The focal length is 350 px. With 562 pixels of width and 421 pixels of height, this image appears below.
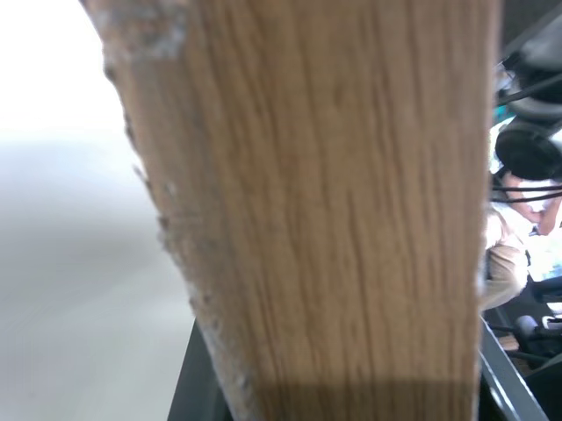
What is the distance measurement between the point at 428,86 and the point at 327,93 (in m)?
0.011

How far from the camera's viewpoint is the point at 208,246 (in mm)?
46

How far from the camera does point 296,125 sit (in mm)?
40

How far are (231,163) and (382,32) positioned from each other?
22 millimetres

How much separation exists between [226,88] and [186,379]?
0.165 feet

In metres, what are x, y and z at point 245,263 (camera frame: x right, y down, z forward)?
(-0.005, 0.007, 0.046)

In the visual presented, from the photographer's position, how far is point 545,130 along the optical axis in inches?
12.05

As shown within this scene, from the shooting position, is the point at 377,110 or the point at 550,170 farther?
the point at 550,170

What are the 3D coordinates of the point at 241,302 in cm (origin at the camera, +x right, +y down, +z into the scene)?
(-0.6, 1.3, 4.9)

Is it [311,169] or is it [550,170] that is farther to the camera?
[550,170]

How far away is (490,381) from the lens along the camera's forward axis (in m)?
0.062

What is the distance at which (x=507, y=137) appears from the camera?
323 millimetres

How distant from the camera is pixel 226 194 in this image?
43mm

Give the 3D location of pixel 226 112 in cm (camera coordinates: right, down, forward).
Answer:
(-0.6, -1.1, 3.9)

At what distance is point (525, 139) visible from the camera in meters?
0.314

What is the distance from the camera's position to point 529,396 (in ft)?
0.198

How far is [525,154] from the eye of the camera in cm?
32.1

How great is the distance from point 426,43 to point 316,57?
12 millimetres

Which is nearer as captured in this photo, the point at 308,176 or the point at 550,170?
the point at 308,176

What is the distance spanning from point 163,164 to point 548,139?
37.2 centimetres
